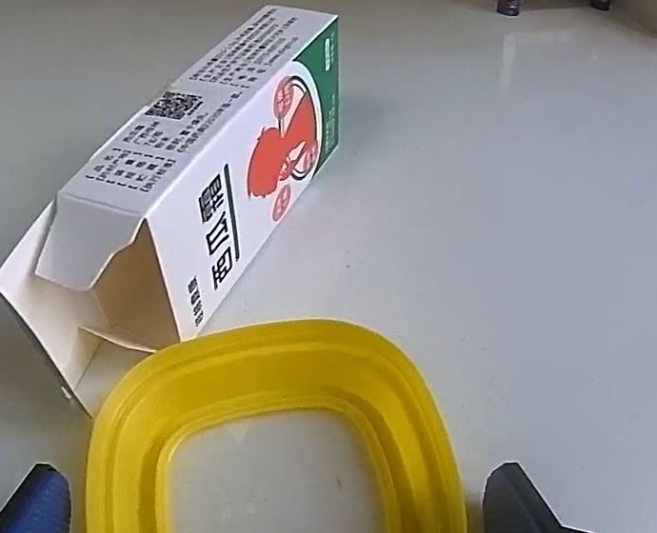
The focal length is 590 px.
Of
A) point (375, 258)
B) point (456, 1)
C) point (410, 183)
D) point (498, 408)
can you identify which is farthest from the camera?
point (456, 1)

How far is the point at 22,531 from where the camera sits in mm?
82

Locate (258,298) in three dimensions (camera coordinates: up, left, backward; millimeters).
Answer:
(-9, 19, -157)

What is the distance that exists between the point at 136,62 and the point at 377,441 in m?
0.217

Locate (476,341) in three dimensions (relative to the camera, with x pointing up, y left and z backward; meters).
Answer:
(-0.018, -0.038, -0.146)

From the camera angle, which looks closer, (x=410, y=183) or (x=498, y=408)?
(x=498, y=408)

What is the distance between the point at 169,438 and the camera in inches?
4.92

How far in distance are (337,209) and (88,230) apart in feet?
0.288

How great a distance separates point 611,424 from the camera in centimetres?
12.8

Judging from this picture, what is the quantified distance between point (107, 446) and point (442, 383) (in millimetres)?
79

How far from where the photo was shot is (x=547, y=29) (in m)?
0.273

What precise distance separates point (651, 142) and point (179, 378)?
0.197 meters

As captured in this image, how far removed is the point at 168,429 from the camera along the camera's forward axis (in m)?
0.125

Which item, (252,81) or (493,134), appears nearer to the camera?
(252,81)

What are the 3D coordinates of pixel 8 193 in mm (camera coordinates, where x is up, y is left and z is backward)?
(30, 120, -197)

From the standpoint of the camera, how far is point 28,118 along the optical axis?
234 mm

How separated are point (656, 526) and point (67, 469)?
140mm

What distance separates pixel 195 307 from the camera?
0.140m

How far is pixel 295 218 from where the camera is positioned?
0.178m

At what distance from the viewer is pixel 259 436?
129 millimetres

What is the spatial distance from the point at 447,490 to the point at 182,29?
0.262m

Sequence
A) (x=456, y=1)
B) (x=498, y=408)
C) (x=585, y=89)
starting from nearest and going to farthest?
(x=498, y=408)
(x=585, y=89)
(x=456, y=1)
